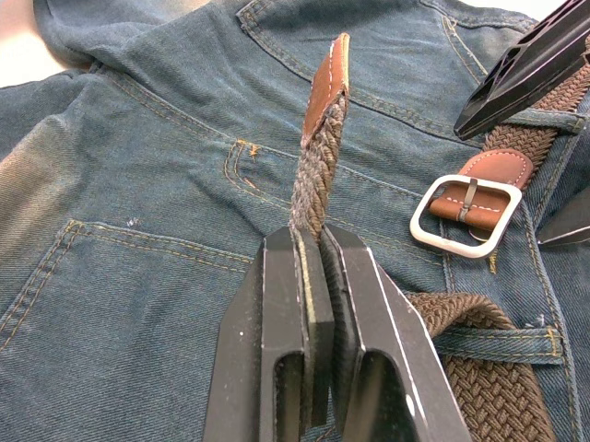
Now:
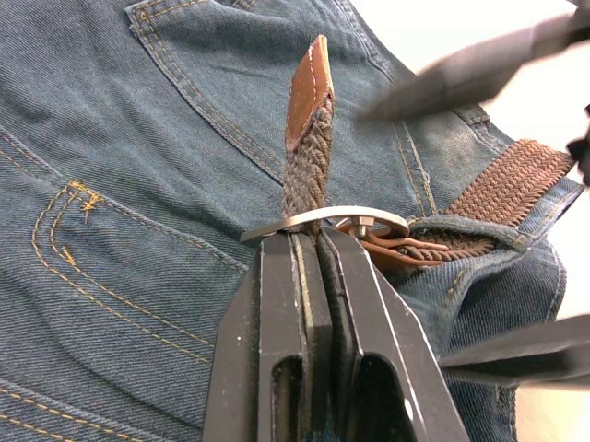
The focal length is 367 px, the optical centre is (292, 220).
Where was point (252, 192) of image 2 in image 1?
[356, 121]
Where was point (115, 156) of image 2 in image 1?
[257, 119]
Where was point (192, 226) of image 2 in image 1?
hidden
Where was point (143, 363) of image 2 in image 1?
hidden
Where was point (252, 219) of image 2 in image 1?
[363, 137]
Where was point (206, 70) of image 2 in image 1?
[299, 44]
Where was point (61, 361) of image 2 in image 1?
hidden
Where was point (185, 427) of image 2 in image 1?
hidden
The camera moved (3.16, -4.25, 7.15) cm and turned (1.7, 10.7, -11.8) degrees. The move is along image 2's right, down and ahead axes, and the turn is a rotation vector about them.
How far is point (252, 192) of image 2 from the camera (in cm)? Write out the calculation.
In image 1: (356, 121)
Lens distortion: small
Corrected for the turn = (356, 121) rotated by (-1.7, -10.7, 11.8) degrees = (304, 142)
Shift in x = 304 − 252 = 52 px
Pixels from centre = 304 − 292 = 12 px
Depth = (focal length × move right − pixels from centre × move ahead) / shift = (367 × 3.16 − 12 × 7.15) / 52 = (1159.72 − 85.8) / 52 = 1073.92 / 52 = 20.7 cm
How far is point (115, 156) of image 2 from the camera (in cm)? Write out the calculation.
In image 1: (257, 119)
Lens distortion: small
Corrected for the turn = (257, 119) rotated by (-1.7, -10.7, 11.8) degrees = (208, 115)
Shift in x = 208 − 115 = 93 px
Pixels from centre = 208 − 292 = -84 px
Depth = (focal length × move right − pixels from centre × move ahead) / shift = (367 × 3.16 − (-84) × 7.15) / 93 = (1159.72 − (-600.6)) / 93 = 1760.32 / 93 = 18.9 cm
